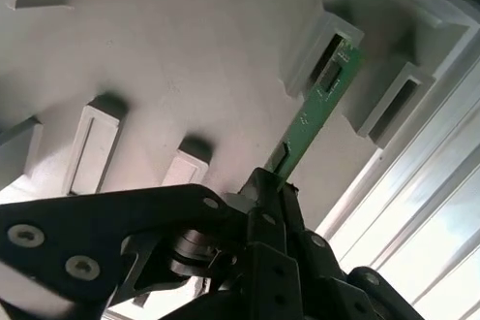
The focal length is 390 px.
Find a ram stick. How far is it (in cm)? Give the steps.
Pixel: (313, 112)
Endpoints: (280, 177), (352, 40)
Span in the image = √((352 − 280)² + (177 − 40)²) = 155 px
Physical span ≈ 6.0 cm
Distance from the camera = focal length × physical span / span in the image = 390 × 6.0 / 155 = 15.1 cm
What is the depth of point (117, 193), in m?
0.100
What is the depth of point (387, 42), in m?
0.171
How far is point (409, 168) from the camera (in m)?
0.207
